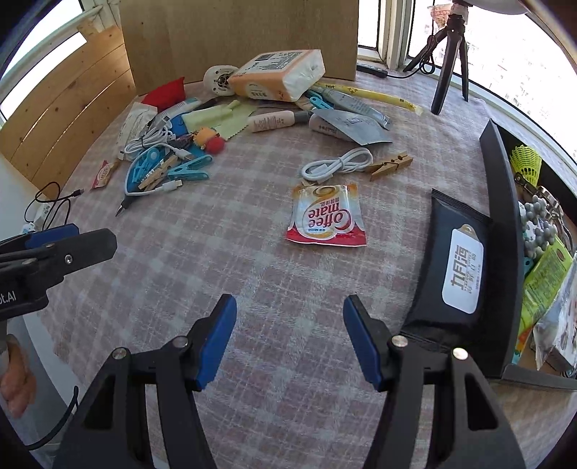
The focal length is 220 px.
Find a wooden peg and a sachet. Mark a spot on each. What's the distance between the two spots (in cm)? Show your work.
Wooden peg: at (391, 166), depth ~ 19.0 cm
Sachet: at (326, 220), depth ~ 18.1 cm
Offset in the image plane ~ 8.8 cm
Depth offset = 19.0 - 18.1 = 0.9 cm
Distance = sqrt(offset in the image plane**2 + depth offset**2) = sqrt(8.8**2 + 0.9**2) = 8.8 cm
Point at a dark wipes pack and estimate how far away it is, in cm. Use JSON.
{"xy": [458, 267], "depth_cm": 14.0}
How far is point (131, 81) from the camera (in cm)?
37.0
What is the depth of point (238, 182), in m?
0.212
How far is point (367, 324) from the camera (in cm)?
8.5
